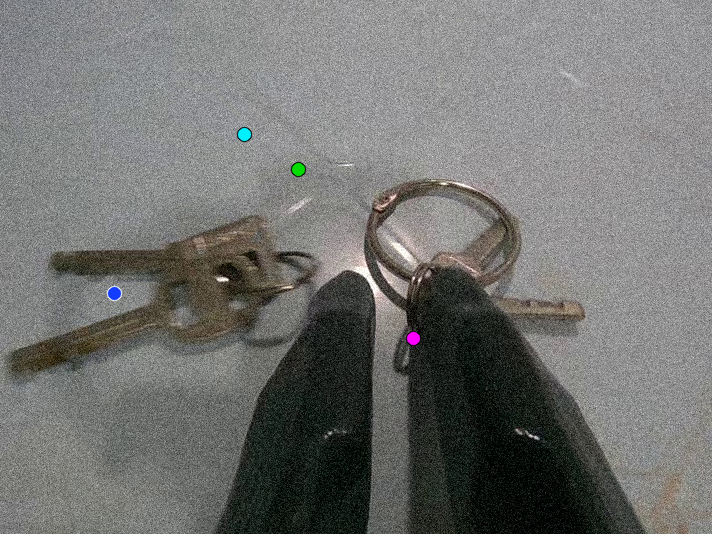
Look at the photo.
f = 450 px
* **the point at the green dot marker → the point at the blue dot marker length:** 6.1 centimeters
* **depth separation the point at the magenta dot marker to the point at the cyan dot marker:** 2.2 centimeters
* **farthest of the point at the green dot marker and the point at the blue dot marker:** the point at the green dot marker
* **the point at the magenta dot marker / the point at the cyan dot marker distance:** 8.2 centimeters
